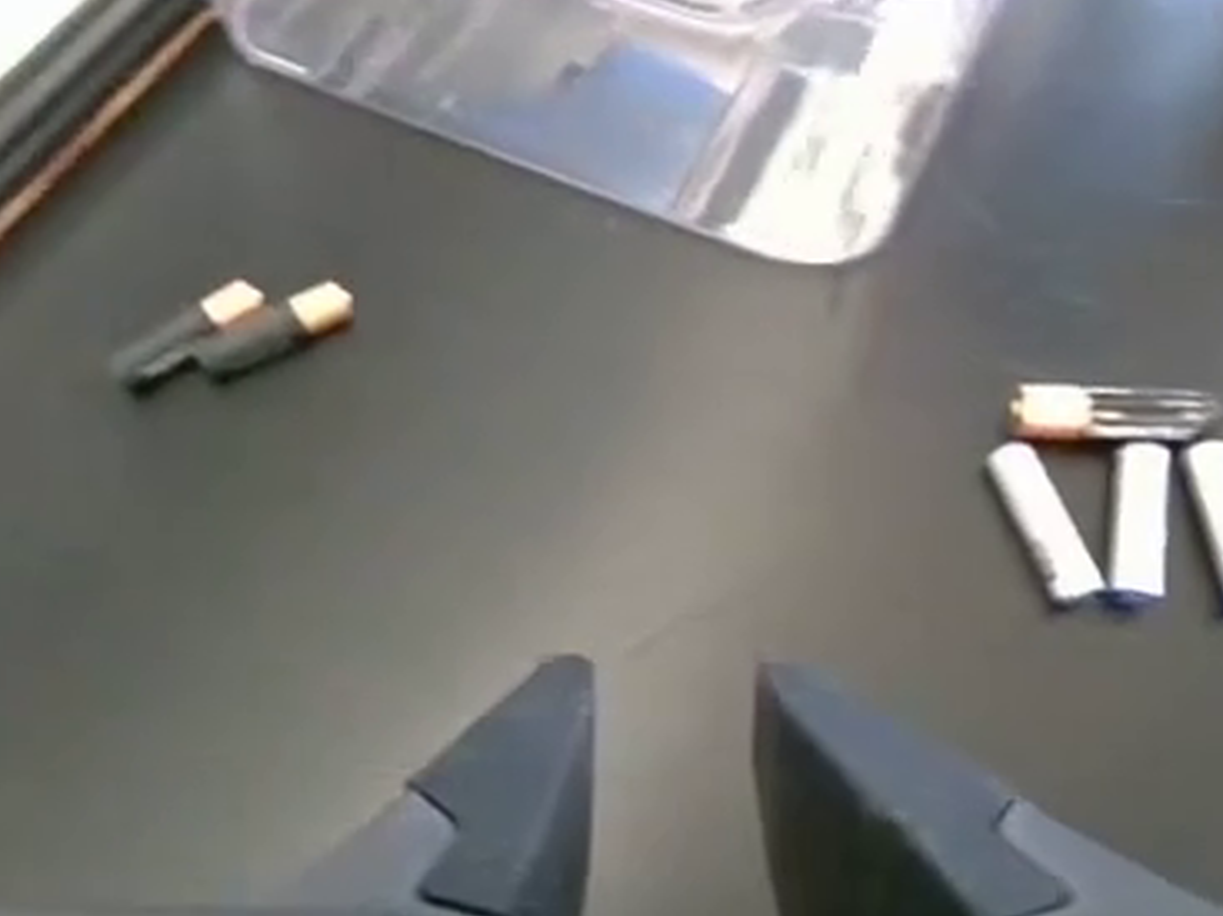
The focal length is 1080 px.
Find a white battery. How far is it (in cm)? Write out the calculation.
Pixel: (1028, 494)
Endpoints: (1006, 448), (1082, 600)
Size in the image = √((1082 - 1006)² + (600 - 448)²) = 170 px
Physical size ≈ 4.4 cm
Distance from the camera = focal length × physical size / size in the image = 1080 × 4.4 / 170 = 28.0 cm
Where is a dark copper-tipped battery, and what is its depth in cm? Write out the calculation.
Pixel: (281, 328)
Endpoints: (198, 365), (350, 297)
Size in the image = √((350 - 198)² + (365 - 297)²) = 167 px
Physical size ≈ 4.7 cm
Distance from the camera = focal length × physical size / size in the image = 1080 × 4.7 / 167 = 30.4 cm
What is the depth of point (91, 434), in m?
0.299
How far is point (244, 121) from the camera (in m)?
0.344
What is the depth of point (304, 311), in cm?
30.7
